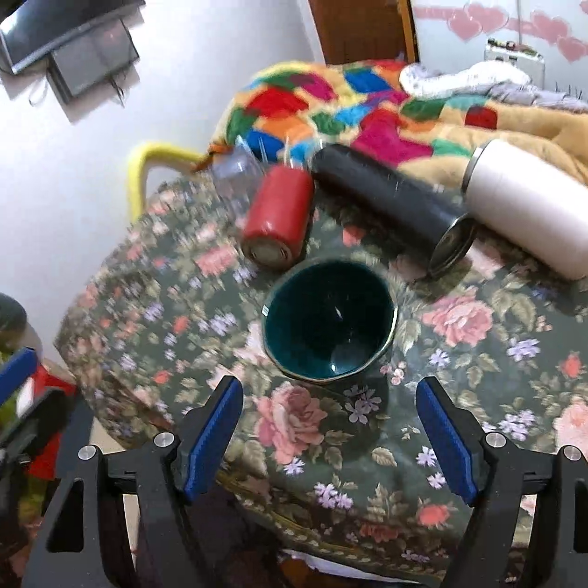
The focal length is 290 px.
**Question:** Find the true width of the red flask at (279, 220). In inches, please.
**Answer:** 2.3 in

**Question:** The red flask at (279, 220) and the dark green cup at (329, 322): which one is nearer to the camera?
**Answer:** the dark green cup

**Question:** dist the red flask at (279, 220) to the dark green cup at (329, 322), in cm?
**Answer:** 11.5 cm

